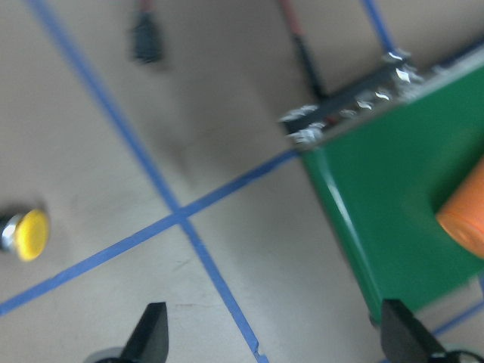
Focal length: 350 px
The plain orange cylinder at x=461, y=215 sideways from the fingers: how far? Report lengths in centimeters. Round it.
right by 15 cm

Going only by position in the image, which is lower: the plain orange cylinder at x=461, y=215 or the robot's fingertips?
the robot's fingertips

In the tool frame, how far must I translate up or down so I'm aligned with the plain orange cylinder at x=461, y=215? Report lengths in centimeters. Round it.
up by 2 cm

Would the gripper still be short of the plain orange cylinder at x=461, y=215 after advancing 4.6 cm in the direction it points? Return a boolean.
true

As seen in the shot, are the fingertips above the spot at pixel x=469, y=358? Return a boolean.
true

